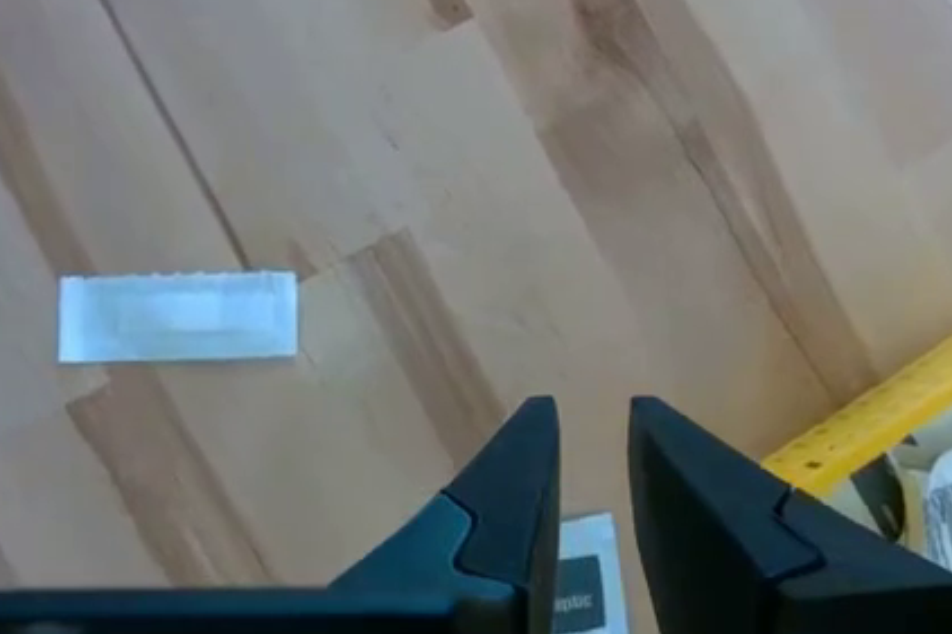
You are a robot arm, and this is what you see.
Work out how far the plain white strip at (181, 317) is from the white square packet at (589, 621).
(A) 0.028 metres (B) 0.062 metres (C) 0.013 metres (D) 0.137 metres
D
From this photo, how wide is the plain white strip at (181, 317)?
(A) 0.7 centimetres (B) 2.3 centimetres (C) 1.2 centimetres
B
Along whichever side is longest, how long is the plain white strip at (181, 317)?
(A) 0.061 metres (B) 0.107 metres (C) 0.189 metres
A
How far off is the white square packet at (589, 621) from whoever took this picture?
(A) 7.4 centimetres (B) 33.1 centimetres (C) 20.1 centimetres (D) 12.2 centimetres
C
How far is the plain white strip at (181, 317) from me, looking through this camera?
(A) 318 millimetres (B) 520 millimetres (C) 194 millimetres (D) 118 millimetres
C
